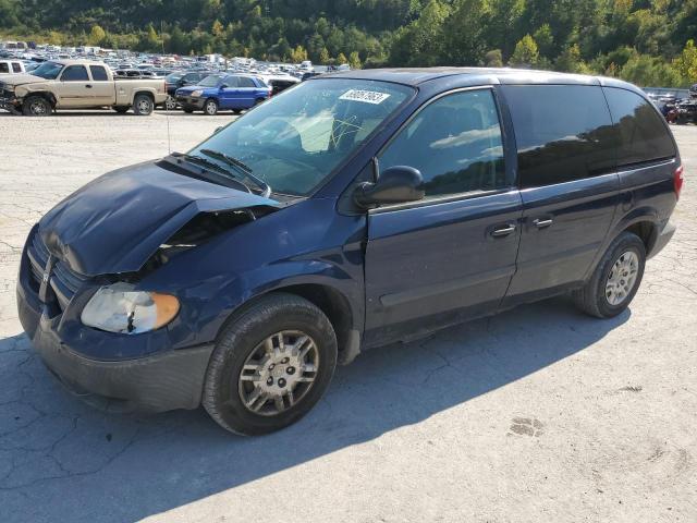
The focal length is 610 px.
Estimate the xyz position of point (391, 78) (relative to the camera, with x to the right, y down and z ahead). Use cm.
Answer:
(26, -111, 372)

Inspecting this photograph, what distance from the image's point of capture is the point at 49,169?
31.5ft

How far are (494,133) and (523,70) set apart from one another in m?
0.75

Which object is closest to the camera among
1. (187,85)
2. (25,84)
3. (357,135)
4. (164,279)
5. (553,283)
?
(164,279)

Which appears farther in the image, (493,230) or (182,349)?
(493,230)

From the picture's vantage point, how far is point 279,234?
292cm

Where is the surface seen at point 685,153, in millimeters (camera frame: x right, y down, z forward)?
(9352, -3006, 16953)

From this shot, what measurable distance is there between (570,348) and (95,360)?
3175 mm

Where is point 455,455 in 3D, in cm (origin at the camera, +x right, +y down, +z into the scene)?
(54, 98, 307)

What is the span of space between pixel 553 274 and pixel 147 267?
272cm

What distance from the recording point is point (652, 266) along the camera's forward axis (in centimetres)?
631

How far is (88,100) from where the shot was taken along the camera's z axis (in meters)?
19.3

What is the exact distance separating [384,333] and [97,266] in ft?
5.13

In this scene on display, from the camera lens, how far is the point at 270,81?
28359mm

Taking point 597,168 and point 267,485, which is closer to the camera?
point 267,485

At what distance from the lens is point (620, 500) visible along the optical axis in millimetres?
2834

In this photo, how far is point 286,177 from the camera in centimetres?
332

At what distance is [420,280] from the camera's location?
3.44 metres

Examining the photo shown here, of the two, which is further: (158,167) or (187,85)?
(187,85)

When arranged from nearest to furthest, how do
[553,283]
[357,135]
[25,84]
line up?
1. [357,135]
2. [553,283]
3. [25,84]

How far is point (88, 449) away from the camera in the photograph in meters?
2.92

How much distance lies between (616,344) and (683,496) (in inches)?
65.6

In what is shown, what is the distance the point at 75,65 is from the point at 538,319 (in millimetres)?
18473
